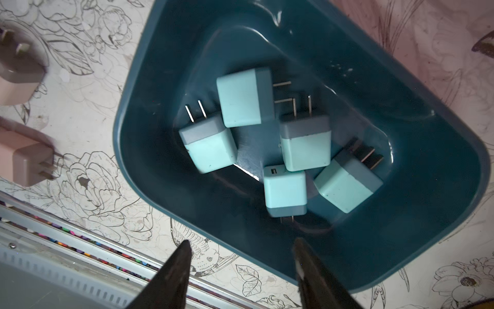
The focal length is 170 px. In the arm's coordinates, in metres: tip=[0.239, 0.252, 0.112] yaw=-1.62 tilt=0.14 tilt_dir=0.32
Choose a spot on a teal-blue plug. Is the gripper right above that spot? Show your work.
Teal-blue plug: at (345, 182)
Going straight down, the gripper lands at: (249, 167)
Gap right in the image ≈ 0.093 m
Gap up in the image ≈ -0.001 m
Image right, in the arm's axes = (cos(yaw), sin(yaw)) = (cos(-1.62), sin(-1.62)) = (-0.049, -0.999)
Image up, in the arm's axes = (-sin(yaw), cos(yaw)) = (0.999, -0.049)
Move = gap right · image right + gap up · image up = 0.093 · (-0.049, -0.999) + (-0.001) · (0.999, -0.049) = (-0.006, -0.093) m
Target = tip + move = (0.239, 0.252) + (-0.006, -0.093) = (0.233, 0.159) m
Length of the move = √((-0.006)² + (-0.093)²) = 0.093 m
Lined up (within 0.02 m)? 0.093 ≥ 0.02, so no
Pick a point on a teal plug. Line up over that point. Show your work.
Teal plug: at (208, 140)
Going straight down, the gripper lands at: (249, 167)
Gap right in the image ≈ -0.037 m
Gap up in the image ≈ 0.036 m
Image right, in the arm's axes = (cos(yaw), sin(yaw)) = (cos(-1.62), sin(-1.62)) = (-0.049, -0.999)
Image up, in the arm's axes = (-sin(yaw), cos(yaw)) = (0.999, -0.049)
Move = gap right · image right + gap up · image up = -0.037 · (-0.049, -0.999) + 0.036 · (0.999, -0.049) = (0.038, 0.035) m
Target = tip + move = (0.239, 0.252) + (0.038, 0.035) = (0.277, 0.287) m
Length of the move = √(0.038² + 0.035²) = 0.052 m
Already lined up (within 0.02 m)? 0.052 ≥ 0.02, so no
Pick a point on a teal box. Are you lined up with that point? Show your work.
Teal box: at (246, 87)
Going straight down, the gripper lands at: (249, 167)
Gap right in the image ≈ -0.003 m
Gap up in the image ≈ 0.079 m
Image right, in the arm's axes = (cos(yaw), sin(yaw)) = (cos(-1.62), sin(-1.62)) = (-0.049, -0.999)
Image up, in the arm's axes = (-sin(yaw), cos(yaw)) = (0.999, -0.049)
Move = gap right · image right + gap up · image up = -0.003 · (-0.049, -0.999) + 0.079 · (0.999, -0.049) = (0.079, -0.001) m
Target = tip + move = (0.239, 0.252) + (0.079, -0.001) = (0.318, 0.251) m
Length of the move = √(0.079² + (-0.001)²) = 0.079 m
Lined up (within 0.02 m)? 0.079 ≥ 0.02, so no
